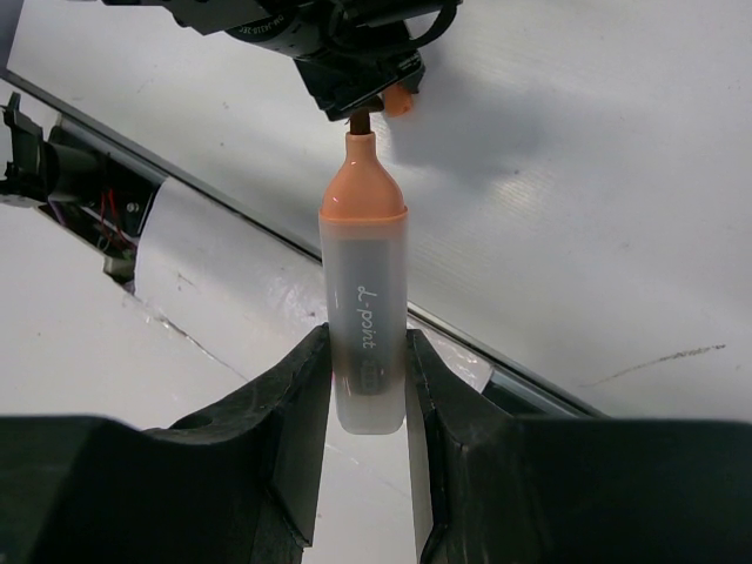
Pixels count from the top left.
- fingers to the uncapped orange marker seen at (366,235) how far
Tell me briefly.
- I estimate 0.042 m.
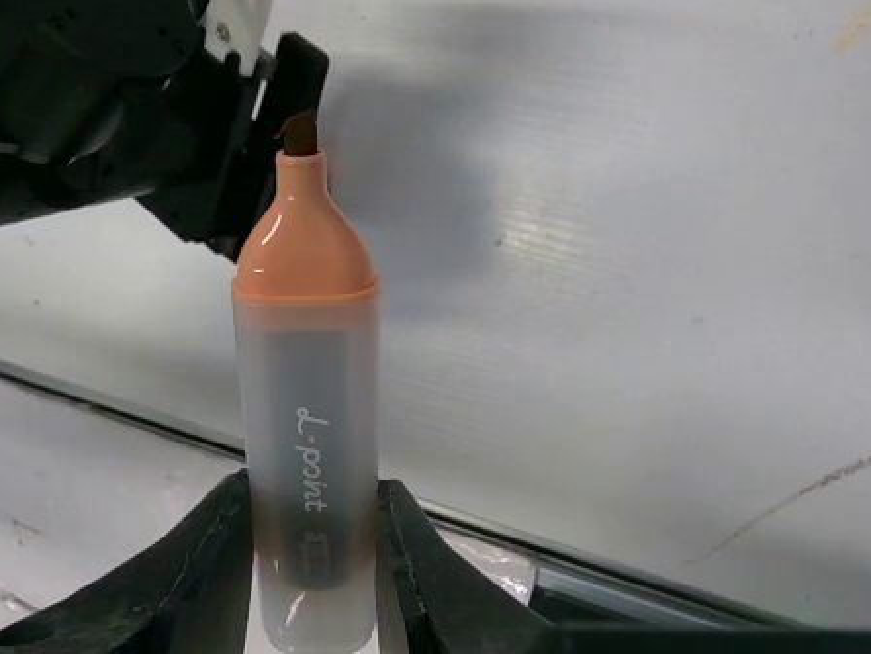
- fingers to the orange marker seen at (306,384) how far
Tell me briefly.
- I estimate 0.034 m.
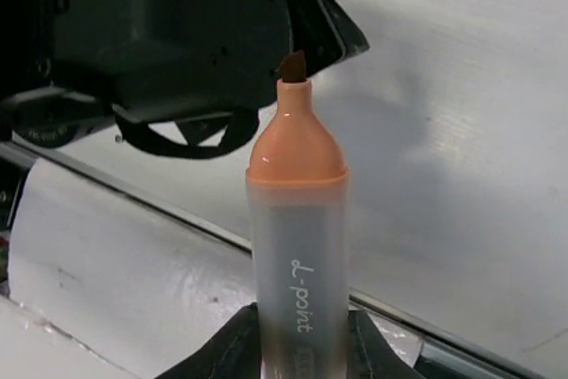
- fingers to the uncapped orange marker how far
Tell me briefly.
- I estimate 0.038 m.
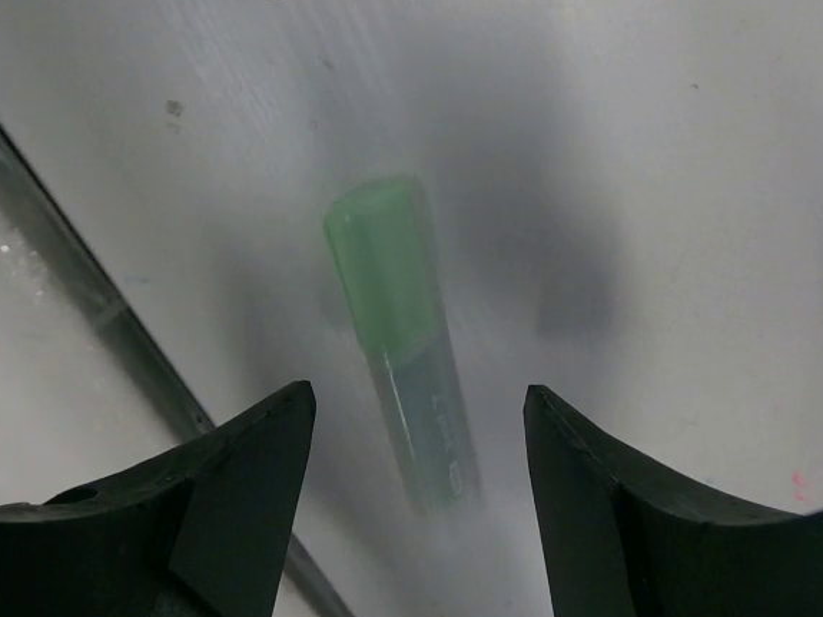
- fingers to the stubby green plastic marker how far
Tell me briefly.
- I estimate 0.024 m.
